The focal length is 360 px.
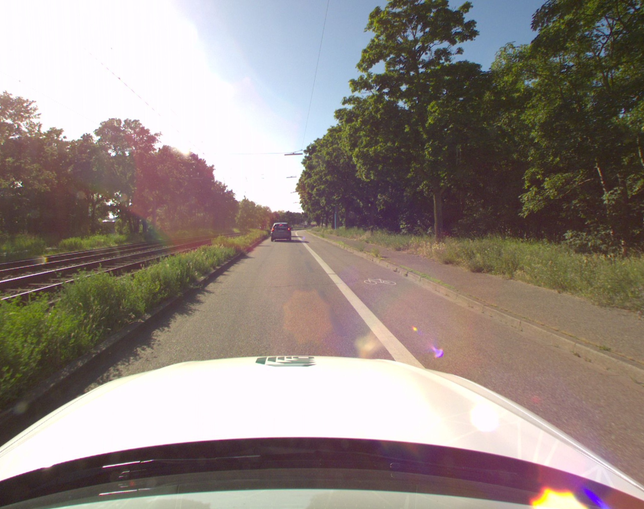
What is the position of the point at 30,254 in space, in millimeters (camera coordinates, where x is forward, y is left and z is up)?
(13160, 11788, -49)

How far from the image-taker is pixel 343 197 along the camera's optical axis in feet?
113

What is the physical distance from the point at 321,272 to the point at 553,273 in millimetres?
5530

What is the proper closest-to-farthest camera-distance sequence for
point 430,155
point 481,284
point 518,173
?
1. point 481,284
2. point 430,155
3. point 518,173

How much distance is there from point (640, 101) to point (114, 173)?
140 feet

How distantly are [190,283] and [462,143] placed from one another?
9907 millimetres

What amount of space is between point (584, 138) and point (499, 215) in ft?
32.5

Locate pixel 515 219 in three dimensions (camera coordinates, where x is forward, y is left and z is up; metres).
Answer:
(23.08, -11.50, 2.18)

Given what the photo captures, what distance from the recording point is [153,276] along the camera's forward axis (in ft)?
21.4

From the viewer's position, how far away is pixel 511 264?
10039mm

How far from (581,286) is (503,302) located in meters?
1.51

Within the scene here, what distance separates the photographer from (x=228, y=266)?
39.7ft

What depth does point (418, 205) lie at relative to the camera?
30521 millimetres

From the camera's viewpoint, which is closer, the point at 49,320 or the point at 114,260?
the point at 49,320

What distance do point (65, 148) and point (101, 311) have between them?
4492 centimetres

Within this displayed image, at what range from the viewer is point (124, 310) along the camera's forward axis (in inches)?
194

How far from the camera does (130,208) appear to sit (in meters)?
38.2

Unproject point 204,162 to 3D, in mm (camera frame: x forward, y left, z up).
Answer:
(64053, 22353, 17001)

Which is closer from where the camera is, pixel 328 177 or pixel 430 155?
pixel 430 155

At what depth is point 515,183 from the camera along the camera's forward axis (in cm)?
2165

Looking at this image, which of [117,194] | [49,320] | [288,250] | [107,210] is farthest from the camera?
[107,210]

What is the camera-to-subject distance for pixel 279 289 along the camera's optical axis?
805cm

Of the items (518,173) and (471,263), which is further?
(518,173)
